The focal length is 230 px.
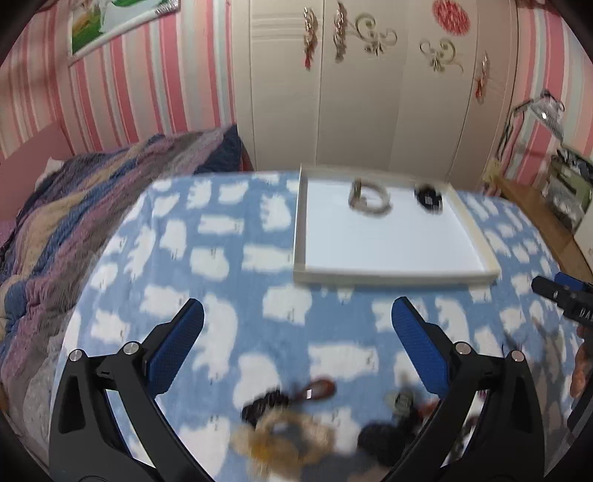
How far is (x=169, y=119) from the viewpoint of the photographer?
1.43 metres

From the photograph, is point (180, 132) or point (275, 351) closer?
point (275, 351)

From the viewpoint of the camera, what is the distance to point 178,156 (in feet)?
3.26

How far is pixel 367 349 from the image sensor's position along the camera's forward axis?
0.722 feet

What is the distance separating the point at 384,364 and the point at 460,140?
1.31 m

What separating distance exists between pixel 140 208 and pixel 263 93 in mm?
807

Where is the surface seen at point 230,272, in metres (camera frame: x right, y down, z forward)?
(-0.085, 0.040, 0.283)

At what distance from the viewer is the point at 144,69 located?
1074 millimetres

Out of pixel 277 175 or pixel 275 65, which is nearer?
pixel 277 175

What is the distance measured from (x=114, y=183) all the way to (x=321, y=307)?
117.0 cm

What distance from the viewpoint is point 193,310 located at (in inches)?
3.77

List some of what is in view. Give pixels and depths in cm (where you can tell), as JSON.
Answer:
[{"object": "striped quilt", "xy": [74, 207]}, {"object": "white tray", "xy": [392, 275], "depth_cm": 24.9}, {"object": "white band", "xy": [367, 197]}, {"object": "black scrunchie", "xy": [428, 197], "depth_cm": 39.6}]

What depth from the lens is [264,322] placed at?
24.1 centimetres

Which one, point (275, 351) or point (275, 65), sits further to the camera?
point (275, 65)

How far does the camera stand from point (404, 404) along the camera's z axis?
173 mm

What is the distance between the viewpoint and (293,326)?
0.24 meters

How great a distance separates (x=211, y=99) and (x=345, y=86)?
1.04m

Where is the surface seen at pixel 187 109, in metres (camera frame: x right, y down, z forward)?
(-0.831, -0.998, 1.392)
